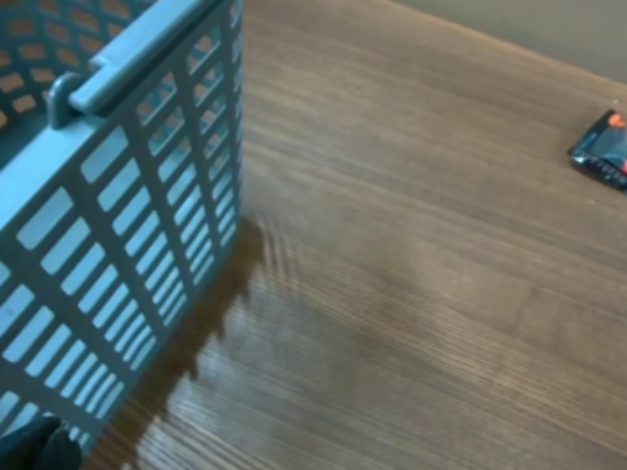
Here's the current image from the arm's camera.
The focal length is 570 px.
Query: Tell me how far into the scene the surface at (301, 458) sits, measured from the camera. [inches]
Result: ~15.9 inches.
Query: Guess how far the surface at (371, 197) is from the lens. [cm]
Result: ~52.0 centimeters.
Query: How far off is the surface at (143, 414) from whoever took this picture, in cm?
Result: ~42.3 centimeters.
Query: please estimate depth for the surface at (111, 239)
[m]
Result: ~0.280 meters.
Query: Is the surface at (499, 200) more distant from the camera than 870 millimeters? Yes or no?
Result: No.
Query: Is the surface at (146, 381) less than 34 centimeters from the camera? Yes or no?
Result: No.
